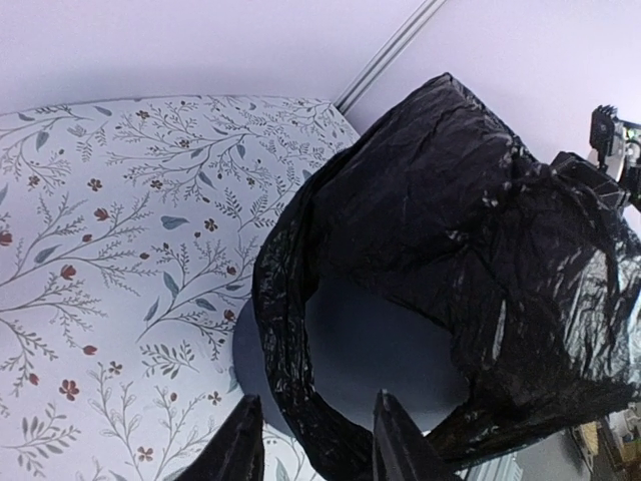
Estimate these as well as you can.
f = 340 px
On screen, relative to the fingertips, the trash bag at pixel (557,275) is higher.
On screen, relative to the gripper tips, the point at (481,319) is higher.
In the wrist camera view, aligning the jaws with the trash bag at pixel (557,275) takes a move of 8.1 centimetres to the right and 3.4 centimetres up.
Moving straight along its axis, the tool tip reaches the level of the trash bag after 1.9 centimetres.
